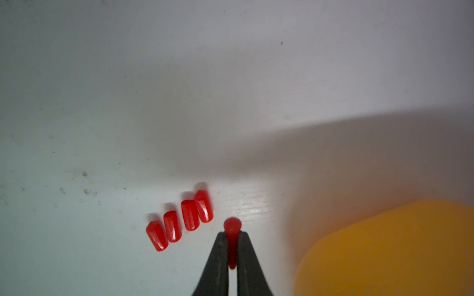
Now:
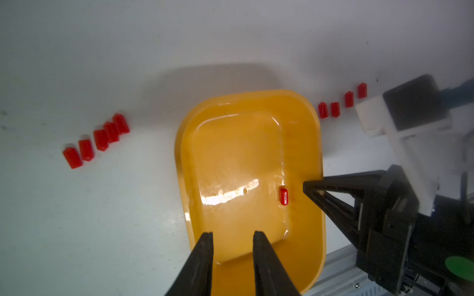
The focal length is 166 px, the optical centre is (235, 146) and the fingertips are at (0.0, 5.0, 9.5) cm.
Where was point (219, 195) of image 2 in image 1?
out of view
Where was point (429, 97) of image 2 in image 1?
out of view
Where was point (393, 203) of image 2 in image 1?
out of view
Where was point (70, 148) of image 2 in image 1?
[155, 221]
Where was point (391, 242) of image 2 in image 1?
out of view
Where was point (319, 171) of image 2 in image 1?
out of view
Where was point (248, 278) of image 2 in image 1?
out of view
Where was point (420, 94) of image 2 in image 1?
out of view
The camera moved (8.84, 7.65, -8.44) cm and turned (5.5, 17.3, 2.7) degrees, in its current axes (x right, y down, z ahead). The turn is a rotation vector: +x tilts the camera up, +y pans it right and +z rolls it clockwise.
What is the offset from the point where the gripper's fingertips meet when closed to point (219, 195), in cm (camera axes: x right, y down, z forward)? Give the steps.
Match in image 1: out of view, so can't triangulate
Estimated depth ≈ 23.9 cm
Right of the camera ≈ -2.3 cm
Down from the camera ≈ 6.7 cm
Offset = (right, down, depth) - fingertips = (-2.3, 6.7, 23.9) - (0.0, 5.0, 9.5) = (-2.3, 1.7, 14.4) cm
Between the fingers? no
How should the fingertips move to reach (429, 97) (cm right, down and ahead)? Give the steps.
Match in image 1: out of view, so can't triangulate
Estimated depth ≈ 11.4 cm
Right of the camera ≈ 13.4 cm
Down from the camera ≈ -3.2 cm
Offset = (right, down, depth) - fingertips = (13.4, -3.2, 11.4) - (0.0, 5.0, 9.5) = (13.4, -8.2, 1.9) cm
Between the fingers? no
